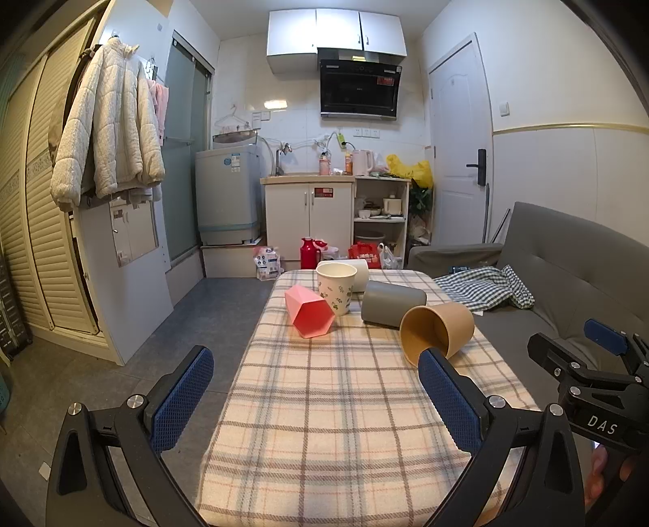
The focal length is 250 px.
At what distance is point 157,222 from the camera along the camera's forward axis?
1.29 meters

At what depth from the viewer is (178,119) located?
4.517ft

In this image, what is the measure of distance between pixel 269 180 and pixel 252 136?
24.13 inches

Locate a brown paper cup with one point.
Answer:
(437, 328)

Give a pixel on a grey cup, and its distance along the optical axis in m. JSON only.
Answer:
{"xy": [391, 302], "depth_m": 0.383}

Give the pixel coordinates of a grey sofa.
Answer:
[567, 284]

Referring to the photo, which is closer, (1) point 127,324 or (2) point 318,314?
(2) point 318,314

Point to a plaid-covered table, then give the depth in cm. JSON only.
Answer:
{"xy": [324, 405], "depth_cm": 25.6}

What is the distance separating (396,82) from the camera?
1.66 meters

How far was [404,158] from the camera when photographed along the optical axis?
2110mm

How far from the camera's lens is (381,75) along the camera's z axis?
5.288ft

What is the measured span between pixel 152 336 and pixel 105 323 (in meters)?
0.37

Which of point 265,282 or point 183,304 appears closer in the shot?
point 183,304

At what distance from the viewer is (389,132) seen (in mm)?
2029

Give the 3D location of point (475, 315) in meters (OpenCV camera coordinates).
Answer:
(0.597, 0.142, 0.784)

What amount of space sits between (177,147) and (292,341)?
1.81m

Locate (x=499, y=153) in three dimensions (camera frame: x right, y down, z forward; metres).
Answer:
(1.105, -0.743, 1.053)

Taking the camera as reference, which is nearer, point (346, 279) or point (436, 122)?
point (346, 279)

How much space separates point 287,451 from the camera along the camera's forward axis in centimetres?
19.8

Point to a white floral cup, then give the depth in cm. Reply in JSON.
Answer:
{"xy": [336, 286], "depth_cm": 41.9}

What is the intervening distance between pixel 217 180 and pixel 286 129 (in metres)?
0.85

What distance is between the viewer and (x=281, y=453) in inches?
7.70

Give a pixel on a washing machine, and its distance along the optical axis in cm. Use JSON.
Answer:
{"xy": [227, 195], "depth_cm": 178.5}
